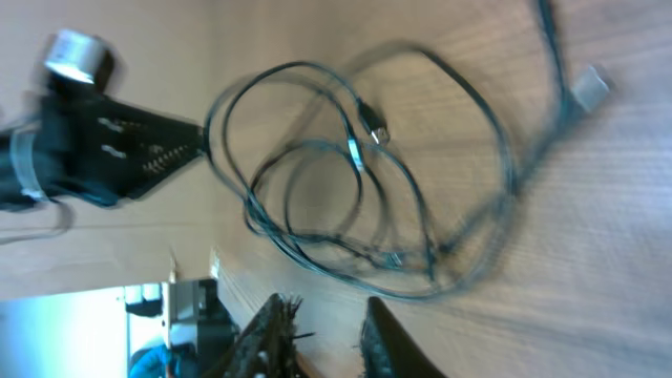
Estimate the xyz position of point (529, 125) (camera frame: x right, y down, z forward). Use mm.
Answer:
(115, -36, 199)

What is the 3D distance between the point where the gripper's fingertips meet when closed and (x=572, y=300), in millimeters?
156

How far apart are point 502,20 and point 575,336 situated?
18.9 cm

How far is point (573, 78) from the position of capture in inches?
7.04

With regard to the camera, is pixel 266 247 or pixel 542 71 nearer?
pixel 542 71

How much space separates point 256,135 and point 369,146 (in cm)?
34.5

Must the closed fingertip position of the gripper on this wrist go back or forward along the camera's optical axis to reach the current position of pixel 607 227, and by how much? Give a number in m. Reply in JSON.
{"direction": "forward", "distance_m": 0.072}

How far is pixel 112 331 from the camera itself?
3448 millimetres

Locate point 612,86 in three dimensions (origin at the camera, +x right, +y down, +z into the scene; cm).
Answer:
(13.6, -4.9, 16.5)

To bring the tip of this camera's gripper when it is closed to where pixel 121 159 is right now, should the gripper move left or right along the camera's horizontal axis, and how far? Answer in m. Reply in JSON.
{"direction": "left", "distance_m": 0.157}

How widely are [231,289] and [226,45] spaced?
586mm

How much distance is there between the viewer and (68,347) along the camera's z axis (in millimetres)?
3271

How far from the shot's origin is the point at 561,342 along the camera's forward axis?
186mm

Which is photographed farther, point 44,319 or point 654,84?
point 44,319

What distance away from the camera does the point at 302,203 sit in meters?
0.46

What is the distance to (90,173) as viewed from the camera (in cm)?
24.4

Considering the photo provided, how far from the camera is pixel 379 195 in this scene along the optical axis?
32.1 cm

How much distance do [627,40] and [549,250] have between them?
0.363ft

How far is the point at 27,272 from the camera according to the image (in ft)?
2.40

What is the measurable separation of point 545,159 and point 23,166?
338 mm

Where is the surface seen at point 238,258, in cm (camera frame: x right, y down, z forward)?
(-20.5, 15.5, 73.8)

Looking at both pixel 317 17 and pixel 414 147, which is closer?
pixel 414 147

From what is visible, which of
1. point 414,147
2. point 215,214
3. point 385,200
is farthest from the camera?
point 215,214

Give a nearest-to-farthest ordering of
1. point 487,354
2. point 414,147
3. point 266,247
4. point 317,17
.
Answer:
1. point 487,354
2. point 414,147
3. point 317,17
4. point 266,247

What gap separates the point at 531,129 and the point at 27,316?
4.35 m

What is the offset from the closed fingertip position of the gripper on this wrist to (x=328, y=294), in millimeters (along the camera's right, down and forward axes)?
(-6, 93, 311)

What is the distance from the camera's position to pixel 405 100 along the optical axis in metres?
0.29
